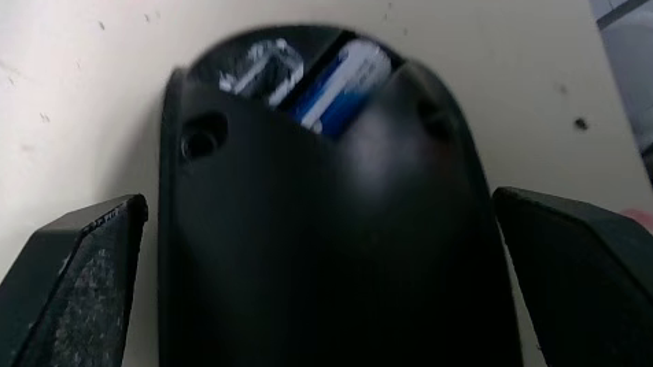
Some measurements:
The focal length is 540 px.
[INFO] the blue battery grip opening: 0.4 in
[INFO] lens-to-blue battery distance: 4.2 in
